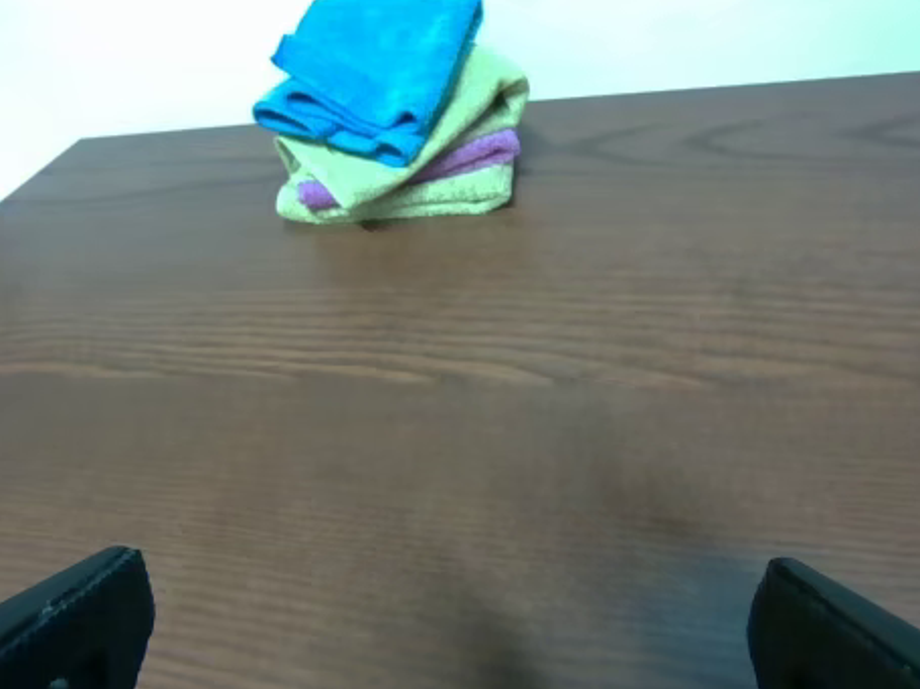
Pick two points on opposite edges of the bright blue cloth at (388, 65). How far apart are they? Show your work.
Real size ~ 11.0 cm
Endpoints: (295, 31), (449, 88)
Size in the image = sqrt((449 - 295)**2 + (88 - 31)**2) = 164 px
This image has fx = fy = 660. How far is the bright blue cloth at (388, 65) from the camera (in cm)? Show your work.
Distance from the camera = focal length * real size / size in the image = 660 * 11.0 / 164 = 44.3 cm
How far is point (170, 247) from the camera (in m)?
0.48
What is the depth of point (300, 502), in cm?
29.2
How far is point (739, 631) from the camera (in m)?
0.22
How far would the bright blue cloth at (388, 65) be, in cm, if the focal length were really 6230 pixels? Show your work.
Distance from the camera = focal length * real size / size in the image = 6230 * 11.0 / 164 = 417.9 cm
